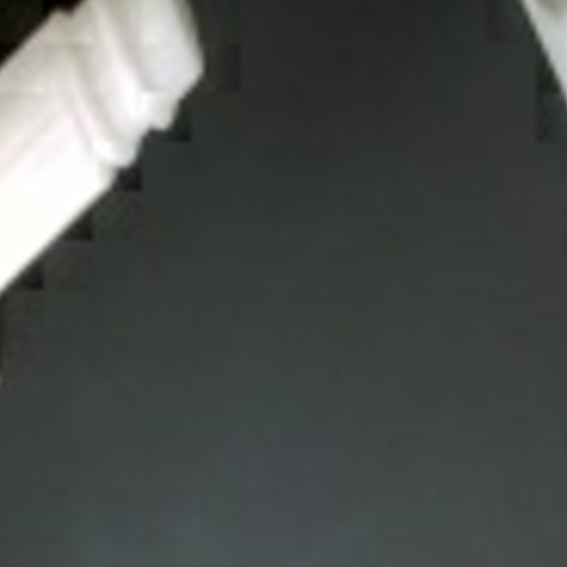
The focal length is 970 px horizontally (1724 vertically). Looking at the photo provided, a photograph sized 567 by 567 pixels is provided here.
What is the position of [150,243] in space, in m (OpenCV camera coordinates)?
(-0.021, -0.004, 0.152)

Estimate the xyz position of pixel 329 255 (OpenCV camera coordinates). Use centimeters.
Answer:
(0.7, -0.2, 15.1)

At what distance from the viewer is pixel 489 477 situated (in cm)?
15.6

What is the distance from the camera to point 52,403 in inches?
6.16

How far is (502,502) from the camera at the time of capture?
6.15 inches

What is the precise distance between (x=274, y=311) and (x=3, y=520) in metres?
0.050

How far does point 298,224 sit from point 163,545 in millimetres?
38

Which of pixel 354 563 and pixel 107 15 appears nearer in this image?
pixel 107 15

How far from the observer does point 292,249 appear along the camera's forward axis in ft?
0.496

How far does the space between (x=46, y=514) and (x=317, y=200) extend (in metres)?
0.054

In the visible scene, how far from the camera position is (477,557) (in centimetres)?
15.8

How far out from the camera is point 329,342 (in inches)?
6.03

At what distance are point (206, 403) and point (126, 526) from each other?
1.8 cm

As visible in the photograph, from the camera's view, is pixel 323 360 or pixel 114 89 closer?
pixel 114 89

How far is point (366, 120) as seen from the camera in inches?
5.83

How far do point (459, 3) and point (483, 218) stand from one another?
19 millimetres

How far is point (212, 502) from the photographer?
0.158 m

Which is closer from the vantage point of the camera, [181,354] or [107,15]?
[107,15]

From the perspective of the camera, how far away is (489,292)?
0.496 ft

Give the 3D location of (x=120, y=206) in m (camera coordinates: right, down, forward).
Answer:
(-0.025, -0.007, 0.151)
